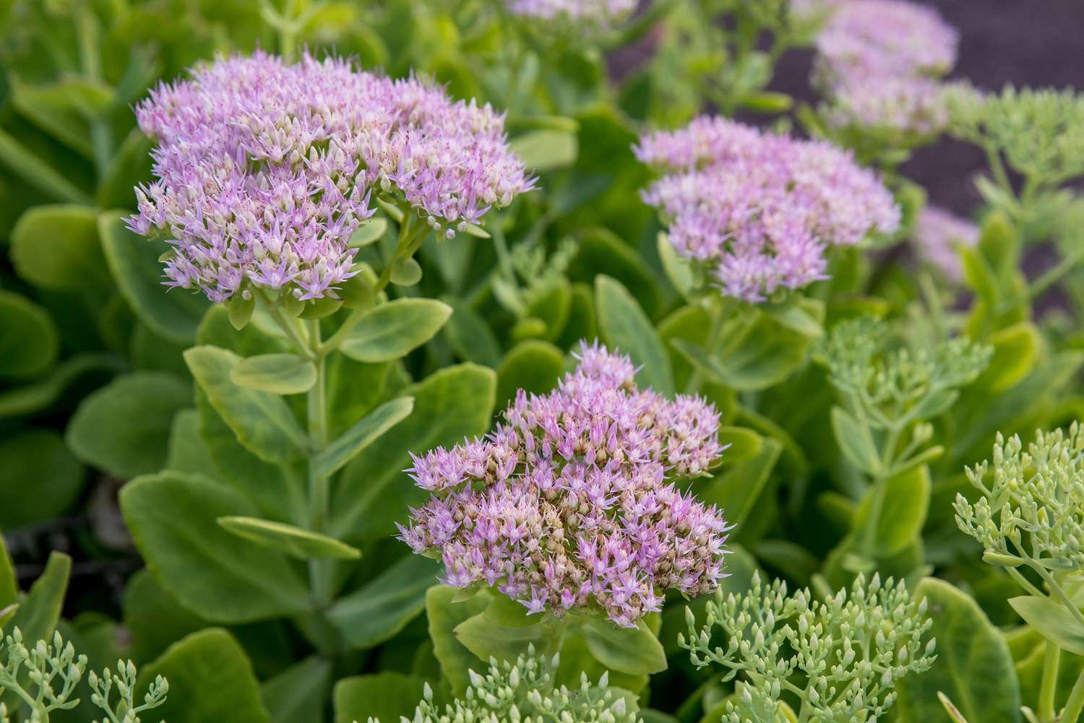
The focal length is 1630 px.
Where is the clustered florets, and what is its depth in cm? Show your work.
Pixel: (307, 170)
Endpoints: (138, 190), (505, 144)
Apparent span = √((505 − 138)² + (190 − 144)²) = 370 px
Real span ≈ 10.1 cm
Distance = focal length × real span / apparent span = 1630 × 10.1 / 370 = 44.5 cm
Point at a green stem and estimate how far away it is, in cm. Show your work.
Pixel: (314, 475)
Endpoints: (314, 318), (321, 605)
Apparent span = √((321 − 314)² + (605 − 318)²) = 287 px
Real span ≈ 8.9 cm
Distance = focal length × real span / apparent span = 1630 × 8.9 / 287 = 50.5 cm
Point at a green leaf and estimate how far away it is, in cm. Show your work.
Pixel: (207, 550)
Endpoints: (127, 485), (285, 615)
Apparent span = √((285 − 127)² + (615 − 485)²) = 205 px
Real span ≈ 6.7 cm
Distance = focal length × real span / apparent span = 1630 × 6.7 / 205 = 53.3 cm
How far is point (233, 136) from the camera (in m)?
0.450
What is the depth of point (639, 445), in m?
0.436
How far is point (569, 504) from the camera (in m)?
0.427
